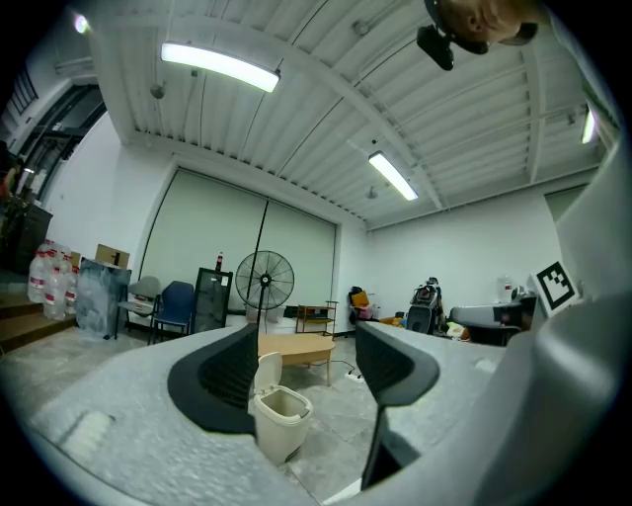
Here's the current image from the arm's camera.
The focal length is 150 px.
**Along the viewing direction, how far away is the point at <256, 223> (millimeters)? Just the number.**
2532

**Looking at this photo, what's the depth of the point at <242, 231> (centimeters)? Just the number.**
238.0

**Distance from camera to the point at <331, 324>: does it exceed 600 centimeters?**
no

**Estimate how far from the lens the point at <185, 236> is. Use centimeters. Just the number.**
185.9

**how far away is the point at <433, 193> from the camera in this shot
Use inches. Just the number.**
79.9

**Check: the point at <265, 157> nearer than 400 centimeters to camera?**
yes

